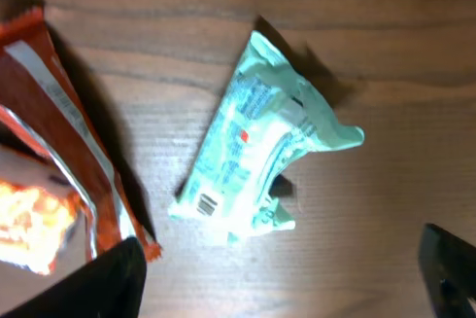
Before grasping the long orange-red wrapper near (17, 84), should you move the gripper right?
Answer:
No.
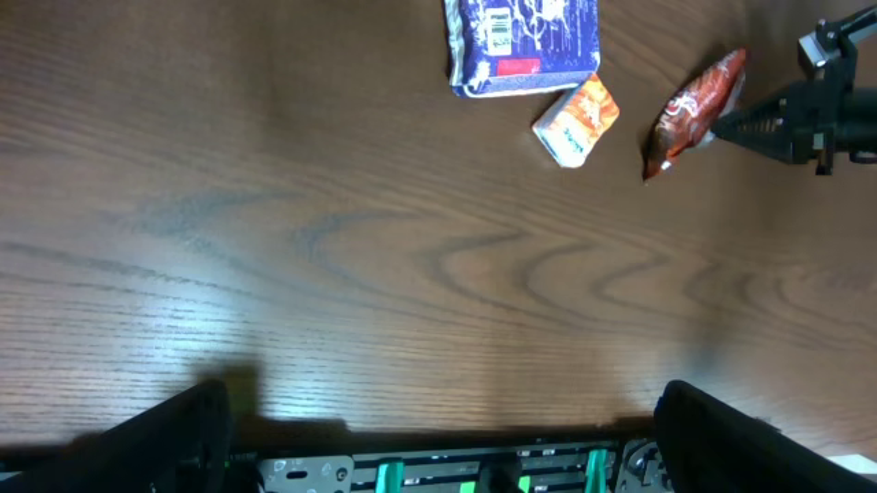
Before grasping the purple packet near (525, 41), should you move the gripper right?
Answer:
Yes.
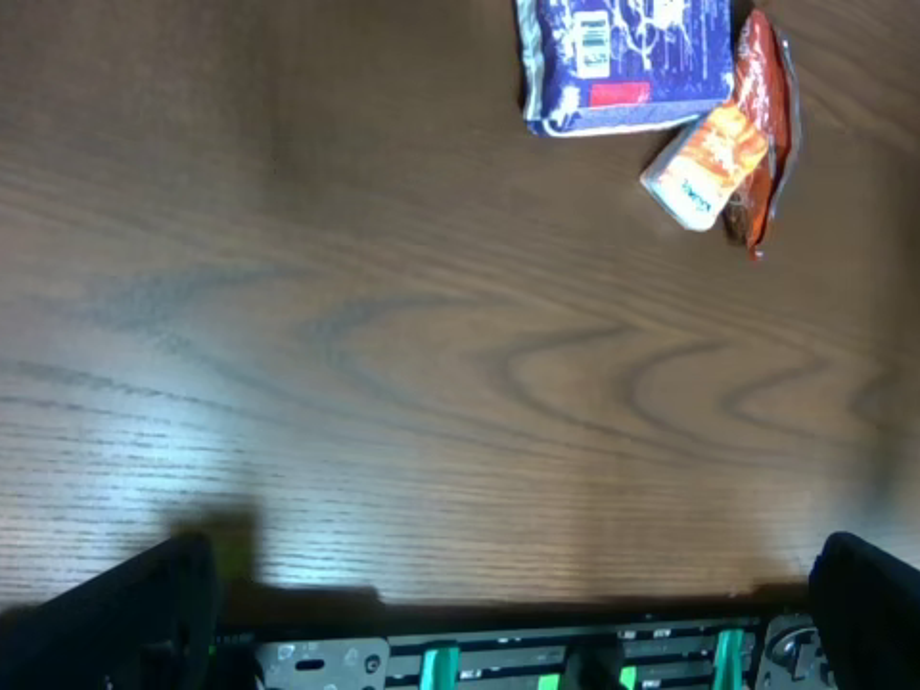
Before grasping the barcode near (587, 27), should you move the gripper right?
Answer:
Yes.
